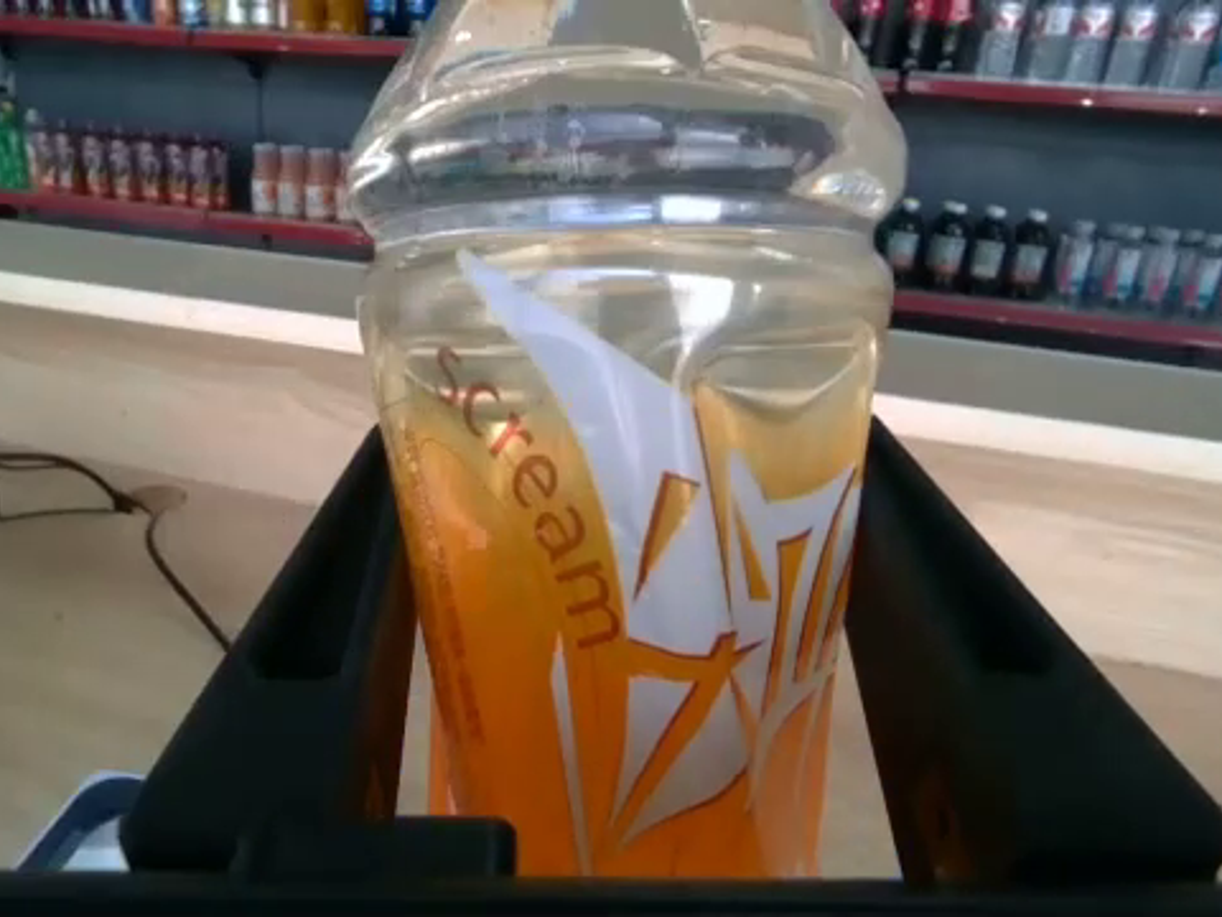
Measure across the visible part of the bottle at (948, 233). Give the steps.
True span ≈ 17.3 cm
Edge pixels: (941, 289), (952, 203)
Span in the image = √((952 − 941)² + (289 − 203)²) = 87 px
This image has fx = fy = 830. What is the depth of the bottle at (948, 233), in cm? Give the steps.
Depth = focal length × true span ÷ span in the image = 830 × 17.3 ÷ 87 = 165.0 cm
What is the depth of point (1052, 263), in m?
1.630
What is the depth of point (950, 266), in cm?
167.3
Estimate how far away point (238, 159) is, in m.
2.029
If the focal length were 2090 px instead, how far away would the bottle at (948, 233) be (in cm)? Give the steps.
Depth = focal length × true span ÷ span in the image = 2090 × 17.3 ÷ 87 = 415.6 cm
